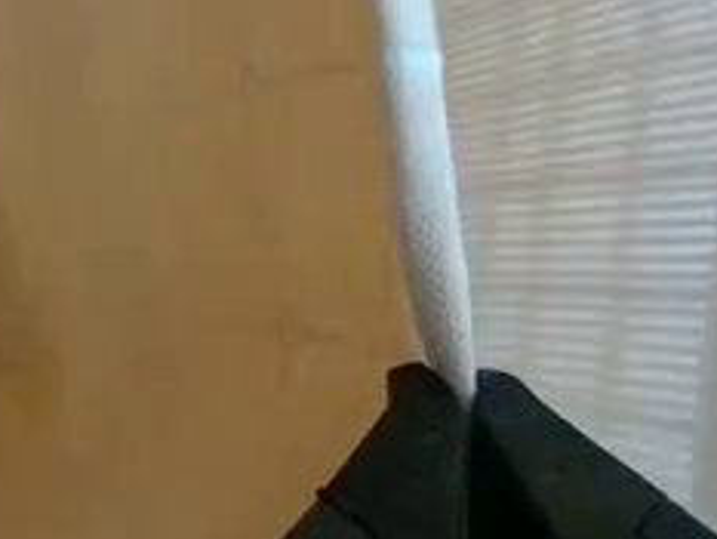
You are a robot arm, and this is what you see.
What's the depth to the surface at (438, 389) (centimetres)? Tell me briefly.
The distance between the lens and the surface at (438, 389) is 10.1 centimetres.
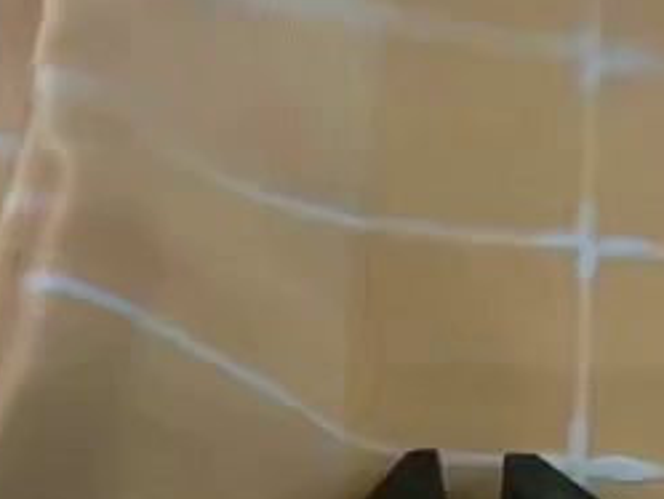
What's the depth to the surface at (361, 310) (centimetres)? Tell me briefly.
The distance between the lens and the surface at (361, 310) is 13.2 centimetres.
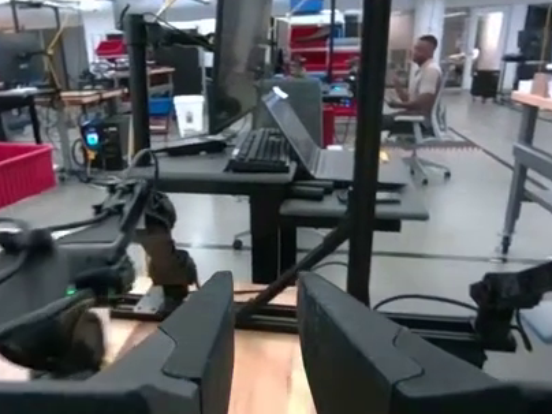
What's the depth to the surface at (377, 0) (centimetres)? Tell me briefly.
The distance between the lens and the surface at (377, 0) is 66.7 centimetres.
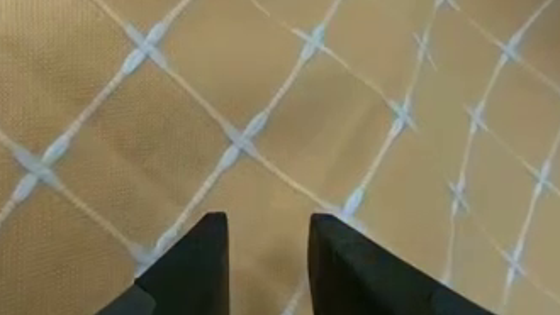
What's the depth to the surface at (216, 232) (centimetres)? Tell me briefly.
The distance between the lens and the surface at (216, 232) is 9.4 centimetres.
